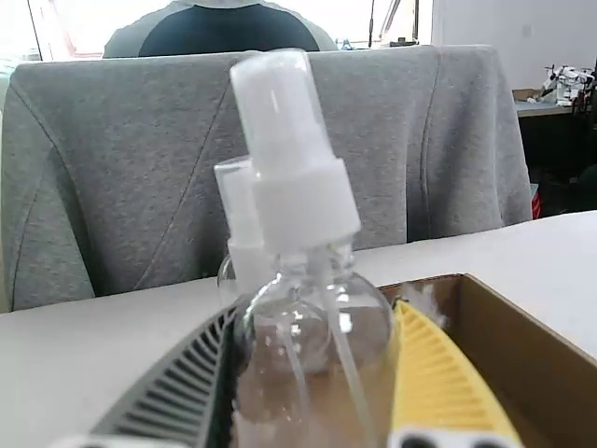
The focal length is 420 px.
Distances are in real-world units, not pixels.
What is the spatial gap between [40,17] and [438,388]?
2.35m

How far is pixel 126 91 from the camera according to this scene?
0.35m

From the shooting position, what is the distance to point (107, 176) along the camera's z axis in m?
0.37

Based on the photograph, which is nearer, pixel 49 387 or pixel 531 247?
pixel 49 387

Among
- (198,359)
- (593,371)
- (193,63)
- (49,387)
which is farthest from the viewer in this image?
(193,63)

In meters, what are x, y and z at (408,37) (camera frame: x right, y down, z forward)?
(0.612, -1.059, 2.390)

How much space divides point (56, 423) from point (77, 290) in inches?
6.46

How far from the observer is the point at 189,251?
1.331 feet

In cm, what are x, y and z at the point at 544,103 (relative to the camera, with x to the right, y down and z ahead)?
(110.6, -55.2, 191.2)

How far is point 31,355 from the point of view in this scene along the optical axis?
1.019 feet

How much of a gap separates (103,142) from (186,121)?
0.236 feet

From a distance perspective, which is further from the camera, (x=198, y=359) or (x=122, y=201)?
(x=122, y=201)

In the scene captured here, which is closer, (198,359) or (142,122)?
(198,359)

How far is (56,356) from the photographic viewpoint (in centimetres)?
30.6

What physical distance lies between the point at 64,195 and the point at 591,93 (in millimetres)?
1951

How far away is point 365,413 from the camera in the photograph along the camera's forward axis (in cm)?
10.0

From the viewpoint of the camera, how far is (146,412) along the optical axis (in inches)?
3.17

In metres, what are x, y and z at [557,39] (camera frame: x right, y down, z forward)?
(1.480, -1.065, 2.417)

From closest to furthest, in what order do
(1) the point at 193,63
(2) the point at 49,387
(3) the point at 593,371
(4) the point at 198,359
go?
(4) the point at 198,359 → (3) the point at 593,371 → (2) the point at 49,387 → (1) the point at 193,63

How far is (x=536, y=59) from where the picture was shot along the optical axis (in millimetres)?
2438

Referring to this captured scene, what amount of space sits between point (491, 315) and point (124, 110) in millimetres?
316

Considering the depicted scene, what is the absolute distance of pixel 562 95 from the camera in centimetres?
180.4

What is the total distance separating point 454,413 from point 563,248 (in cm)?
38.8
